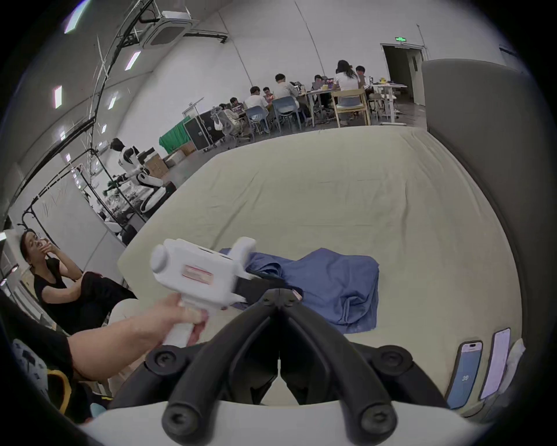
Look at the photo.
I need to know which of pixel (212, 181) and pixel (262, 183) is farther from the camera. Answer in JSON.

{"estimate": "pixel (212, 181)"}

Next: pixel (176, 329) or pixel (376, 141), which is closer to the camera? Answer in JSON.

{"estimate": "pixel (176, 329)"}

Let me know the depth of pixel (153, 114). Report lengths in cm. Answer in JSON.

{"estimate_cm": 611.9}

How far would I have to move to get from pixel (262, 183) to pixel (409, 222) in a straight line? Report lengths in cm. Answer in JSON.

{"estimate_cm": 61.4}

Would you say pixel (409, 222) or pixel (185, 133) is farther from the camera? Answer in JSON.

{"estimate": "pixel (185, 133)"}

